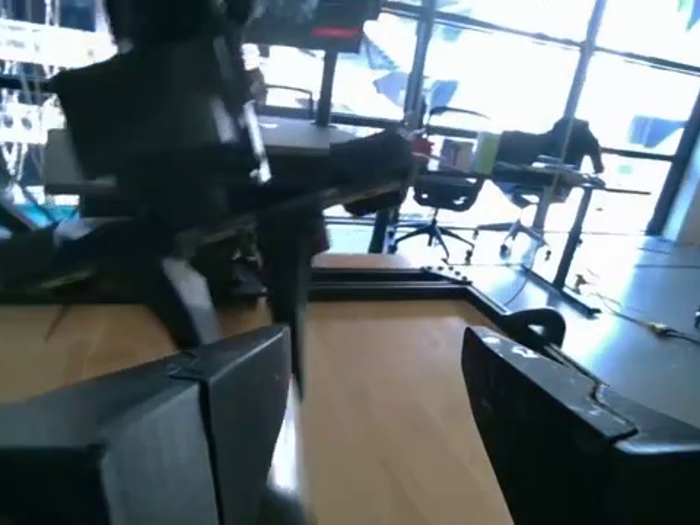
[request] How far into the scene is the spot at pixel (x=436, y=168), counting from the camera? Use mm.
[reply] Roughly 2449 millimeters.
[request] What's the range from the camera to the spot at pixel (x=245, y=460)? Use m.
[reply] Roughly 0.072 meters.
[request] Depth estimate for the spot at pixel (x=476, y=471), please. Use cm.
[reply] Roughly 38.8 centimeters.
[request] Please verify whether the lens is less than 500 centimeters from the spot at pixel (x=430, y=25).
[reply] Yep.
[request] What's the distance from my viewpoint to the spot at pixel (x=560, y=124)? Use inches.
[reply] Roughly 115.1 inches.
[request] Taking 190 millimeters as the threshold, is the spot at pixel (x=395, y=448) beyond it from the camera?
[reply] Yep.
